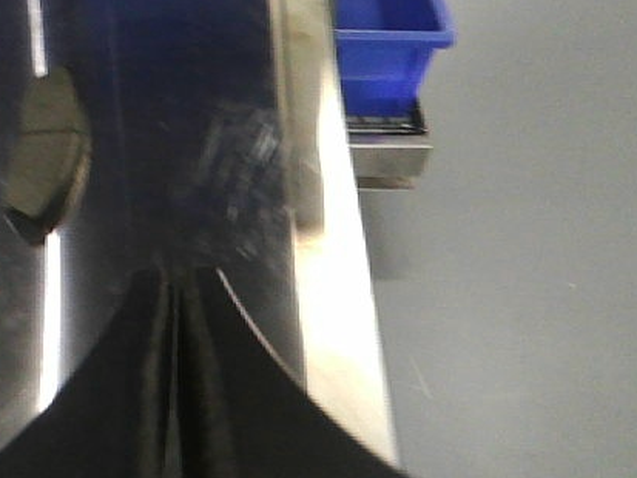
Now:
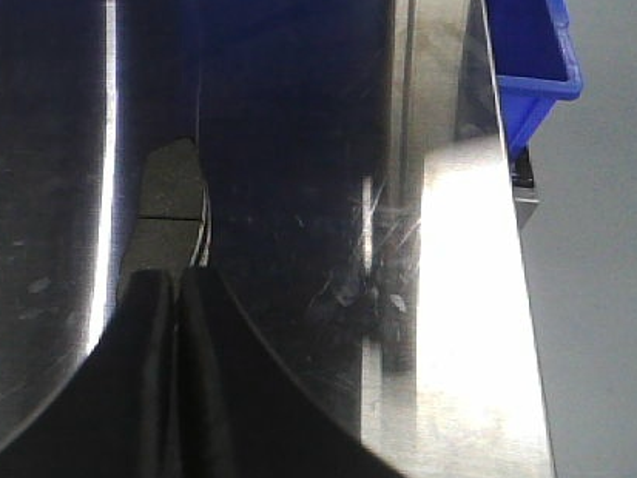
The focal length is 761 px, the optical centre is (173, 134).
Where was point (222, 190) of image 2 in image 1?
[96, 107]
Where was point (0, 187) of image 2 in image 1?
out of view
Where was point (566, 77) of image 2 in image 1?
[441, 28]
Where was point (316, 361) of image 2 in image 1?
[176, 228]
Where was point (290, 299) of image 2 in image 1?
[154, 185]
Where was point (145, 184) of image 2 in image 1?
[27, 107]
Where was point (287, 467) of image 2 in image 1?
on the gripper
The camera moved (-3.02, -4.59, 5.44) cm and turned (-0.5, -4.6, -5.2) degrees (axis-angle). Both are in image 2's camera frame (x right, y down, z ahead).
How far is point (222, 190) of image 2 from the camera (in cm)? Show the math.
In image 1: (96, 107)
Lens distortion: small
With the camera's turn undone = (96, 107) rotated by (0.5, 4.6, 5.2) degrees = (160, 96)
Disparity in y = 96 - 190 = -94 px
Pixels from centre = 96 - 134 = -38 px
Depth = (focal length * move down - pixels from centre * move ahead) / disparity = (761 * (-4.59) - (-38) * 5.44) / (-94) = (-3492.99 - (-206.72)) / (-94) = -3286.27 / (-94) = 35.0 cm
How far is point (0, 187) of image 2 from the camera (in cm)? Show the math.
In image 1: out of view, so can't triangulate
Depth by eye ≈ 37.7 cm
